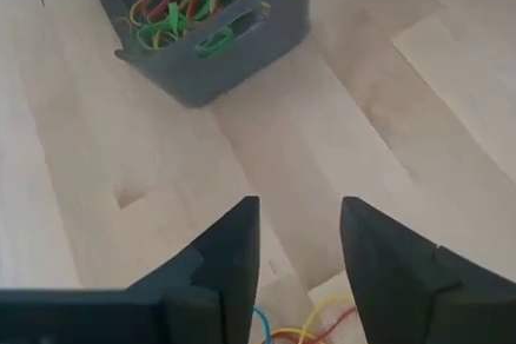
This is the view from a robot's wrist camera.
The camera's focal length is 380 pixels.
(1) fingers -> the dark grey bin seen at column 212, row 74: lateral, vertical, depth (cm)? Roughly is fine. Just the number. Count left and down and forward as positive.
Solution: (4, -2, 17)
